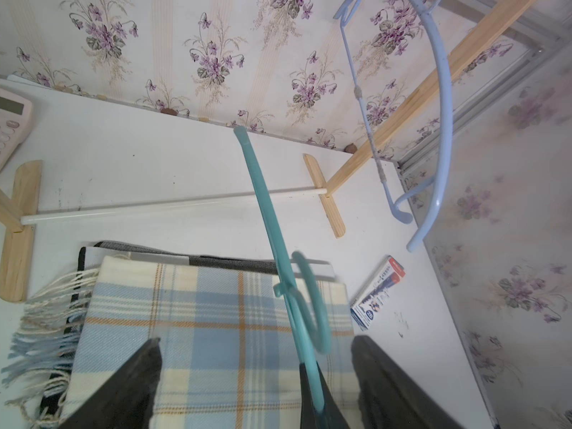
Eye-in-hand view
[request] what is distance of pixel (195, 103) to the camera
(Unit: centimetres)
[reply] approximately 56.0 centimetres
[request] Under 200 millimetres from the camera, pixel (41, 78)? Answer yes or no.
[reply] no
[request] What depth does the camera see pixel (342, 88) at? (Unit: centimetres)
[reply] approximately 60.2 centimetres
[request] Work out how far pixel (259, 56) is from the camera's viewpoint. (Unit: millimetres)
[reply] approximately 504 millimetres
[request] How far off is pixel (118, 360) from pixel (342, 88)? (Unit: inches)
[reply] approximately 26.2 inches
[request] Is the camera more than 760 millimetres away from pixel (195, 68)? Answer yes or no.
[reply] no
